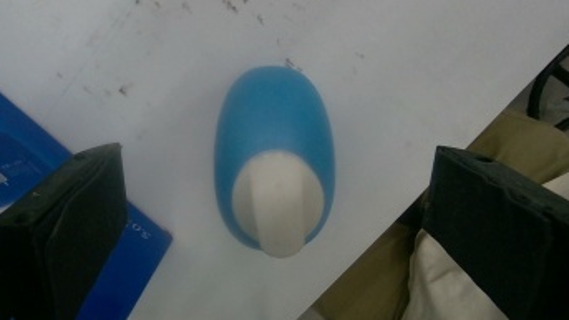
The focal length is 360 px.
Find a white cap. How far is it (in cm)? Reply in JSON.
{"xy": [276, 193], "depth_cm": 12.2}
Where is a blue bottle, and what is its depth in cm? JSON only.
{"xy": [274, 148], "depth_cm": 13.9}
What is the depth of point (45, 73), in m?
0.314
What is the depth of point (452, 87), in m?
0.301
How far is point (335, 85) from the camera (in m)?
0.305
